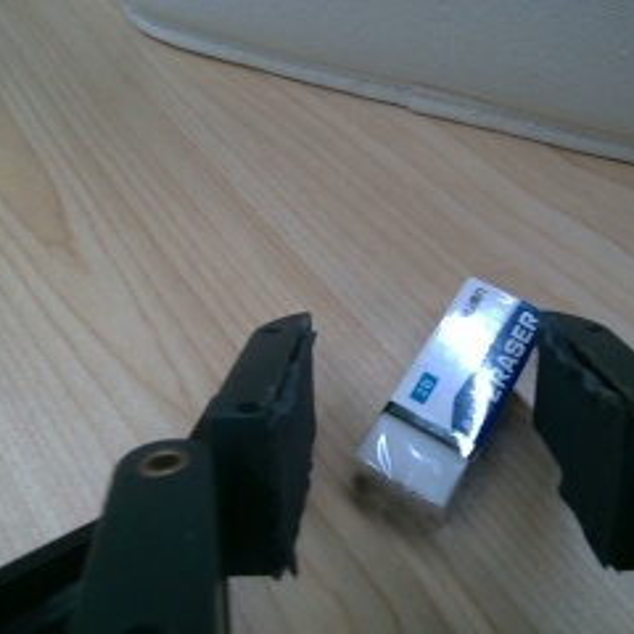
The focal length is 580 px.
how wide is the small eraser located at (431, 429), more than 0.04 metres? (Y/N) N
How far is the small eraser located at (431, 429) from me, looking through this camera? 0.097 metres
